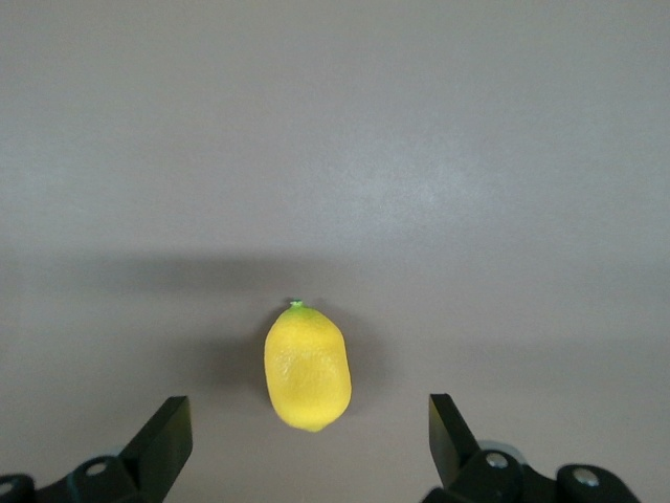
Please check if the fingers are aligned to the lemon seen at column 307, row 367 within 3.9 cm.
yes
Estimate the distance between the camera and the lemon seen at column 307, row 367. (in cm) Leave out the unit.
25
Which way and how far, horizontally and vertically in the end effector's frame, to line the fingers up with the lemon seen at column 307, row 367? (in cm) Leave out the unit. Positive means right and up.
(-1, -2)
